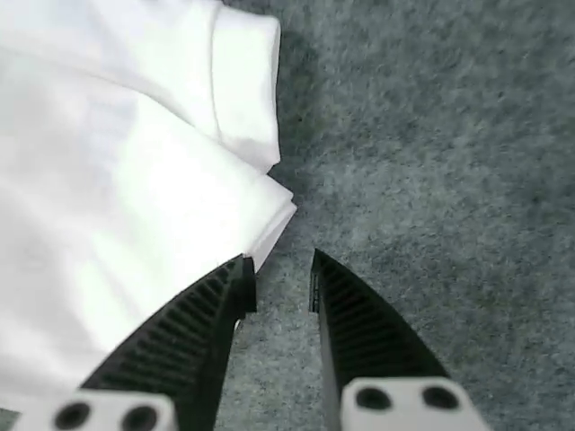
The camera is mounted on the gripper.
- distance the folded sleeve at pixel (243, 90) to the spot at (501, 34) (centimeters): 9.0
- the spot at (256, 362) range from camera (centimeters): 20.3
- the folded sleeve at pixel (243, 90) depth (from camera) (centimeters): 12.6
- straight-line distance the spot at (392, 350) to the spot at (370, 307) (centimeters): 1.7
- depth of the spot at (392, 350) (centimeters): 8.9
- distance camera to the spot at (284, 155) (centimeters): 15.7
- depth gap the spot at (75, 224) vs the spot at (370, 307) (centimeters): 5.2
